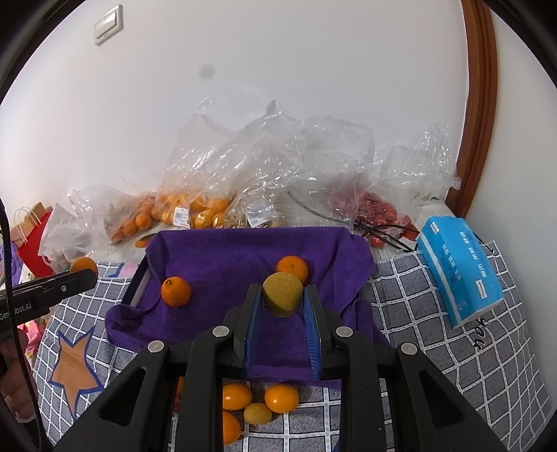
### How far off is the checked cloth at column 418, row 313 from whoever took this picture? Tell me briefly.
Close to 22 centimetres.

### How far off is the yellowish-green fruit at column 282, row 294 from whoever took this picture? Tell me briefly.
Close to 11 centimetres.

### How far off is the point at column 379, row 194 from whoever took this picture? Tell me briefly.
Close to 37 centimetres.

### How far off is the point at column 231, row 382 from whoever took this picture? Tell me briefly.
Close to 19 centimetres.

